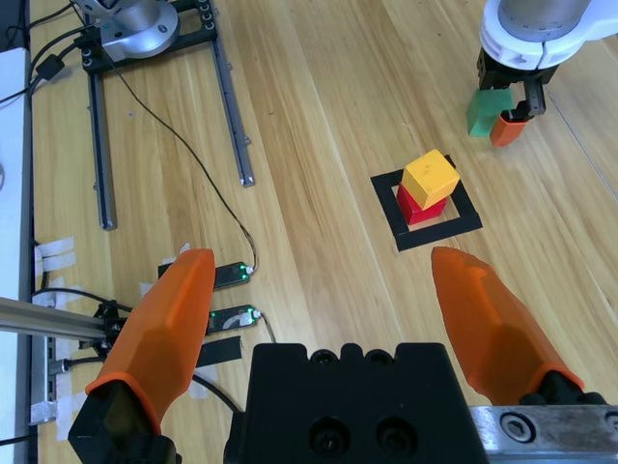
Prompt: I need to know: is the surface at [274, 77] over 800 millimetres from the camera? (yes/no)
Response: no

Prompt: need distance the surface at [225, 316] to the surface at [274, 77]
Measure in mm.
Response: 342 millimetres

Prompt: So which is further, the surface at [225, 316] or the surface at [119, 20]?
Response: the surface at [119, 20]

